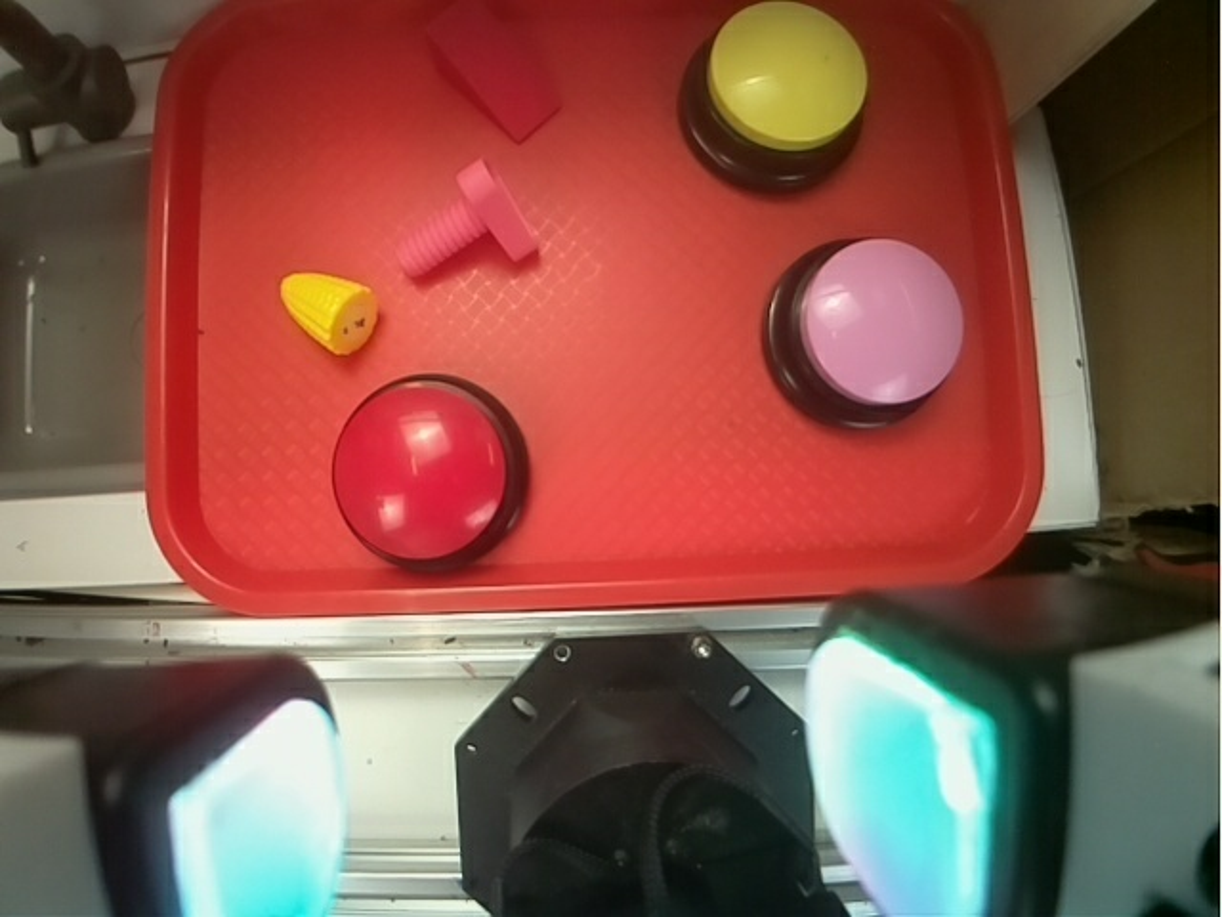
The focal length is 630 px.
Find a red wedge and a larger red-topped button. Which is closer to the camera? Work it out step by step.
Red wedge: at (493, 65), depth ≈ 28.3 cm
Larger red-topped button: at (424, 472), depth ≈ 25.6 cm
Compare the depths: 25.6 < 28.3
Closer: larger red-topped button
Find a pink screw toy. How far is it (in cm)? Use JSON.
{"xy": [468, 218], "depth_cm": 26.9}
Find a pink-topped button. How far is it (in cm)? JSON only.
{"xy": [877, 331], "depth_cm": 26.4}
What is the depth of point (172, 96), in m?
0.28
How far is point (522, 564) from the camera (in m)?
0.29
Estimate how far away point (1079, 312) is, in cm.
30.3
